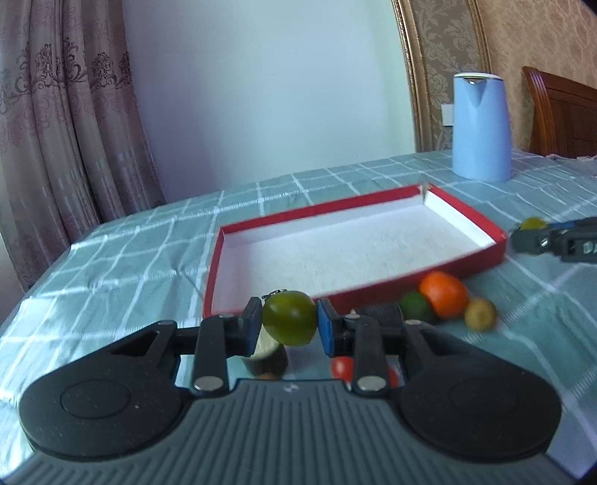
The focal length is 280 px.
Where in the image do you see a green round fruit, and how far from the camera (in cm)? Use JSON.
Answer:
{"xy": [289, 318], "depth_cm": 13.7}

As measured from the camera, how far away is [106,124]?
3.186ft

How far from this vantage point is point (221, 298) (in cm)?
28.3

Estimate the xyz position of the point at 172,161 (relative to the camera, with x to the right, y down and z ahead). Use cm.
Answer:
(-59.1, -37.1, 126.7)

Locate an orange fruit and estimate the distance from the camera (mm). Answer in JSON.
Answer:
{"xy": [444, 294], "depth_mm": 194}

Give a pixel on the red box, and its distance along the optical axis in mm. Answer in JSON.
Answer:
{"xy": [373, 289], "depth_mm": 222}

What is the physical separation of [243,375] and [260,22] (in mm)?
1271

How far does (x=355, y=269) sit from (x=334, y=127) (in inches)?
38.21

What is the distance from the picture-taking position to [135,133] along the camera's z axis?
1164mm

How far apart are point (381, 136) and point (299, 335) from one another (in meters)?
1.15

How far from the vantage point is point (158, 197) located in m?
1.33

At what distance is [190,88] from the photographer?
3.585 ft

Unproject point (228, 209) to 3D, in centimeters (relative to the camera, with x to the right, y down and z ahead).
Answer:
(-12.5, -5.3, 54.7)

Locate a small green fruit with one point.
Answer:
[533,223]

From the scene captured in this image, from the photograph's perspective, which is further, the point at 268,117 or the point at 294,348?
the point at 268,117

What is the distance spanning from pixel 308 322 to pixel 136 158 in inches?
54.18

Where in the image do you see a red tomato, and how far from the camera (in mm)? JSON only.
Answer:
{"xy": [342, 368], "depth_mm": 165}

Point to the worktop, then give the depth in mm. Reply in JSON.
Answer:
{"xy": [112, 261], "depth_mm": 424}

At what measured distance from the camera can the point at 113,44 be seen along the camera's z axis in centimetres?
90.7

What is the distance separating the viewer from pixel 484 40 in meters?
0.73

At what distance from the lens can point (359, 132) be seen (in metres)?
1.11

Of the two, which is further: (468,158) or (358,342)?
(468,158)

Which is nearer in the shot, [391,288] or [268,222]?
[391,288]
